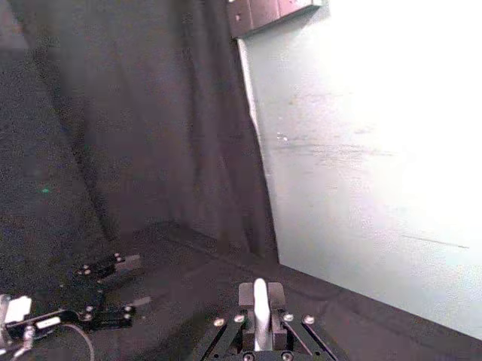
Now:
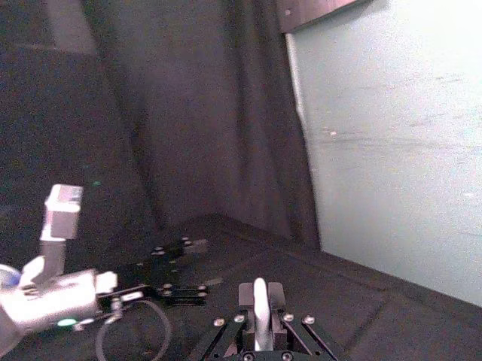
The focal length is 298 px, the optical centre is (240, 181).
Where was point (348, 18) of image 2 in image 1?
[295, 25]
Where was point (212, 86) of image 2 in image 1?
[162, 90]
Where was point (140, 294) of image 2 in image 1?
[58, 319]
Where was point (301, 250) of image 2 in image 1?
[248, 259]
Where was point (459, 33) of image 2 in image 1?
[395, 45]
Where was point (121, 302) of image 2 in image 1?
[34, 331]
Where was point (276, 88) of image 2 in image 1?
[228, 93]
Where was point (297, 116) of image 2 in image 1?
[251, 122]
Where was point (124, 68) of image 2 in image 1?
[63, 70]
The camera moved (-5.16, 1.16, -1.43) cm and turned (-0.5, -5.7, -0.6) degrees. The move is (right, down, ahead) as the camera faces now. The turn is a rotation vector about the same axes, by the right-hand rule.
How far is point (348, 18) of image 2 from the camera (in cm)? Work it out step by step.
Match in image 1: (295, 25)
Lens distortion: small
With the camera's turn undone = (295, 25) rotated by (0.5, 5.7, 0.6) degrees = (328, 19)
Disparity in x = 328 - 348 = -20 px
Pixels from centre = 328 - 240 = 88 px
Depth = (focal length · move right - pixels from centre · move ahead) / disparity = (298 · (-5.16) - 88 · (-1.43)) / (-20) = (-1537.68 - (-125.84)) / (-20) = -1411.84 / (-20) = 70.6 cm
